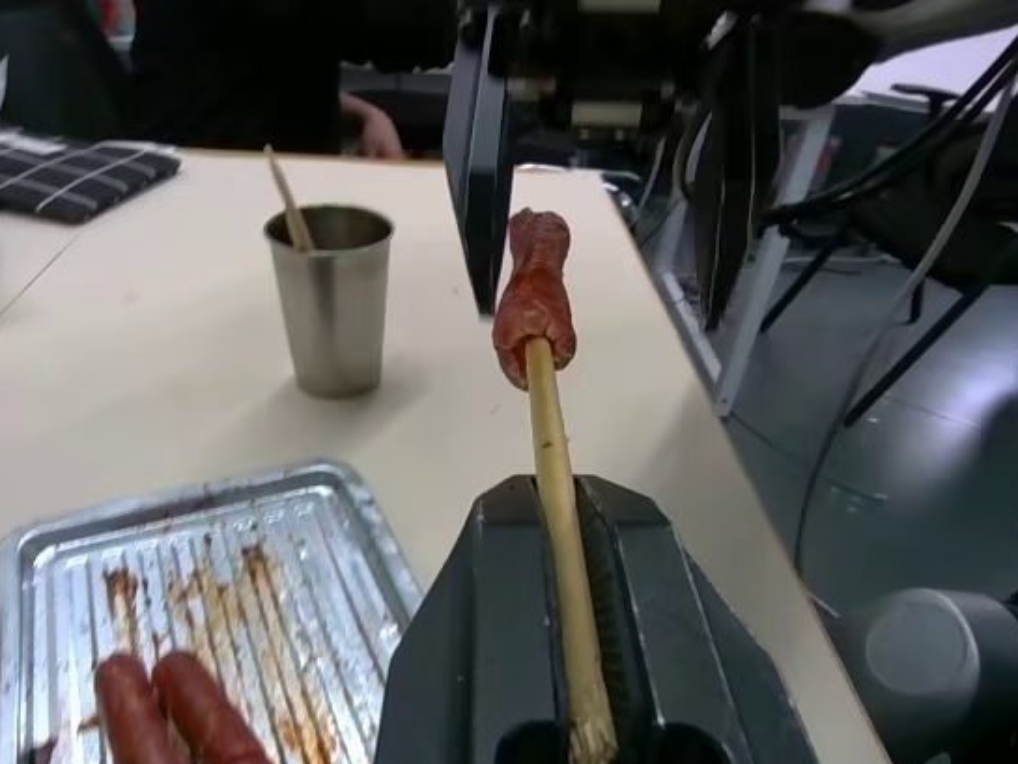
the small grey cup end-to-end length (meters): 0.10
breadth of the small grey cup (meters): 0.05
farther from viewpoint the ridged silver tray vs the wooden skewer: ridged silver tray
